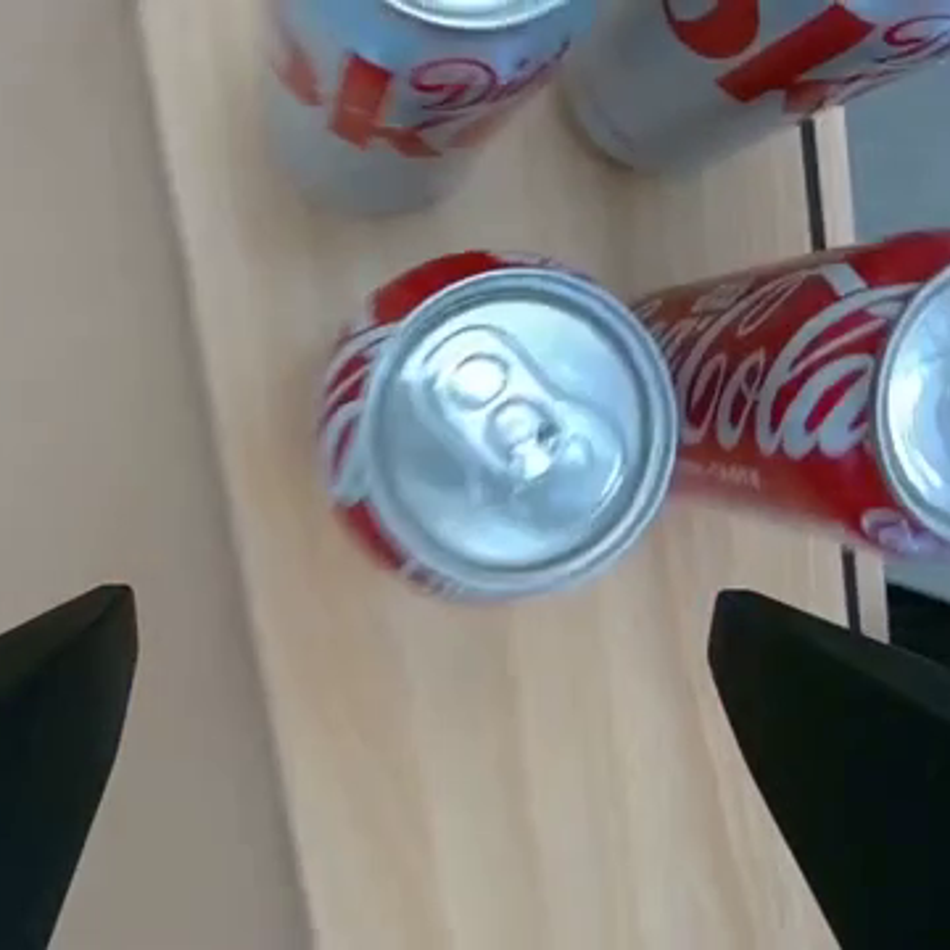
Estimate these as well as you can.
Moving sideways, through which edge could the red can at x=914, y=370 leave the frame only after the longer trip: left or right?
Answer:
left
Using only one horizontal arrow key, which one, left or right, walks a crosshair from the red can at x=914, y=370 onto the silver beverage can at x=405, y=75?
Answer:
left
